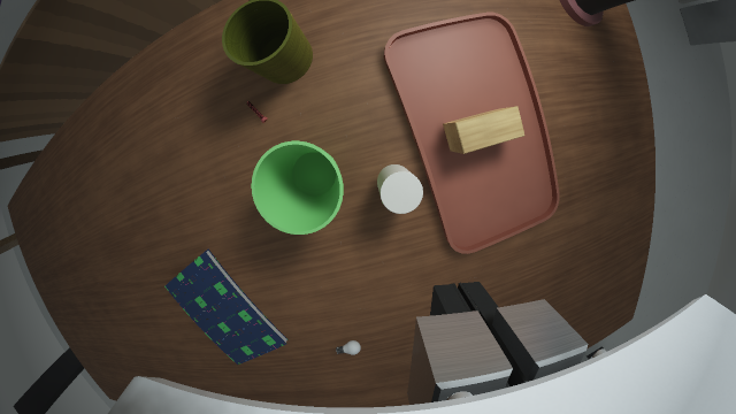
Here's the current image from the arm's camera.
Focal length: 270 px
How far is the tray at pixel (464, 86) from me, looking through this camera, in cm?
The tray at pixel (464, 86) sits 29.7 centimeters from the camera.
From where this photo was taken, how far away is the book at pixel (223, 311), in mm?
The z-distance from the camera to the book at pixel (223, 311) is 367 millimeters.
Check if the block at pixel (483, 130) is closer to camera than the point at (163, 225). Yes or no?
Yes.
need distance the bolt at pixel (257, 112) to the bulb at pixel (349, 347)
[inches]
As the crow flies, the bolt at pixel (257, 112) to the bulb at pixel (349, 347) is 13.8 inches.
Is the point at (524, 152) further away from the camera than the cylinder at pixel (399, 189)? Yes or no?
Yes.
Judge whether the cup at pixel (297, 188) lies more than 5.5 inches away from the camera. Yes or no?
Yes.
